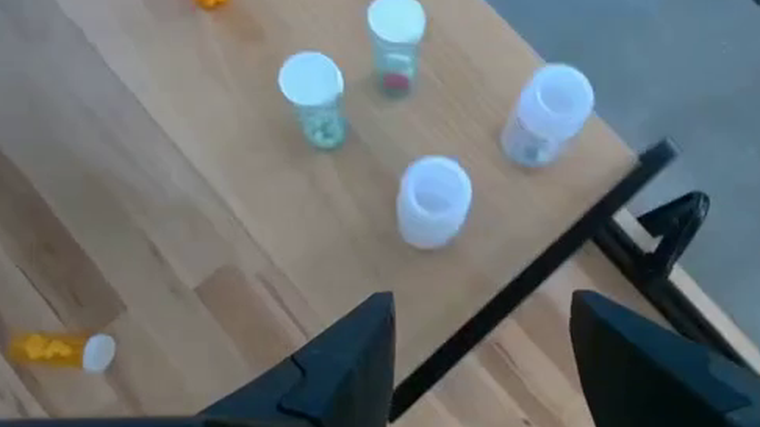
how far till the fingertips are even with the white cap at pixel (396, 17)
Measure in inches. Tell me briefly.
Approx. 6.2 inches.
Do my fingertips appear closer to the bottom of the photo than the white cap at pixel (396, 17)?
Yes.
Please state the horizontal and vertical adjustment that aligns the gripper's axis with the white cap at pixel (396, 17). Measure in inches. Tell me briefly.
I'd say 1.3 inches left and 2.5 inches up.
